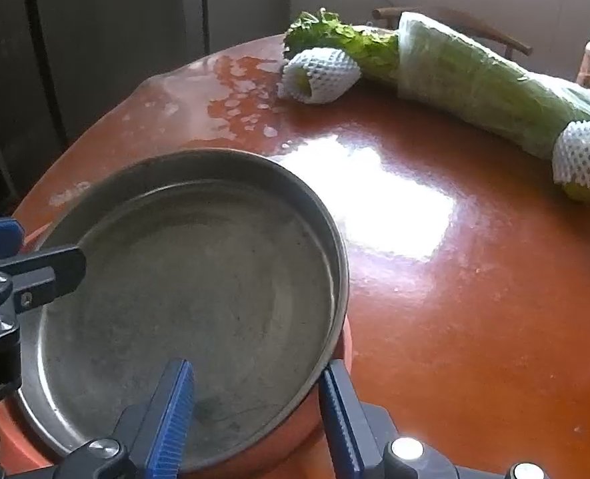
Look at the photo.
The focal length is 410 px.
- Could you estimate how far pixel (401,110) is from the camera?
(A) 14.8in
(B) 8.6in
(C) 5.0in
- (A)
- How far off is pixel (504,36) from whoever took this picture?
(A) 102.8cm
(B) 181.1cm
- (A)
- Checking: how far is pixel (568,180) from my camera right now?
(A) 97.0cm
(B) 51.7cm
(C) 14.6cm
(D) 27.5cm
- (D)
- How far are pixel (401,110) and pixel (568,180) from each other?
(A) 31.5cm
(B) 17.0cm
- (B)
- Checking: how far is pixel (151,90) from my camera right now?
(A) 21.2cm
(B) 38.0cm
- (B)
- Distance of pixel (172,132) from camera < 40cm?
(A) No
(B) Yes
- (B)
